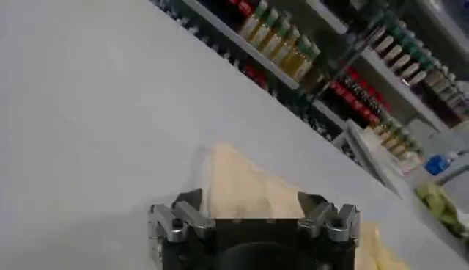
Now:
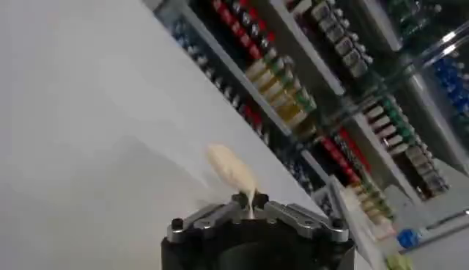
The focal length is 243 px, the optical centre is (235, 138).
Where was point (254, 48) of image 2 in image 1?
[243, 3]
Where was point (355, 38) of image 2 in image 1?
out of view
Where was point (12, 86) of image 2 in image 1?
out of view
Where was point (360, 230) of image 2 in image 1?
[385, 166]
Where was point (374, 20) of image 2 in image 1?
out of view
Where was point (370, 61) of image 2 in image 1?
out of view
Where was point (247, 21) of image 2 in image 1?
out of view
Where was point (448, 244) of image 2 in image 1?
out of view
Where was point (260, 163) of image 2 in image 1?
[265, 113]
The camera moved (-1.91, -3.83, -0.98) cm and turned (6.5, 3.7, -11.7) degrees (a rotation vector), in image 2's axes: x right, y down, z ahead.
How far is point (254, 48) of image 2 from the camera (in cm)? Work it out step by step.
Same point in image 1: (243, 3)
Lens distortion: small
Without the rotation = (243, 3) rotated by (-6.5, -3.7, 11.7) degrees = (250, 40)
Parallax in y = 40 − 48 = -8 px, too small to triangulate
Depth by eye ≈ 123.5 cm
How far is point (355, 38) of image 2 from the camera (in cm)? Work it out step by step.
Same point in image 1: out of view, so can't triangulate
Depth by eye ≈ 123.8 cm
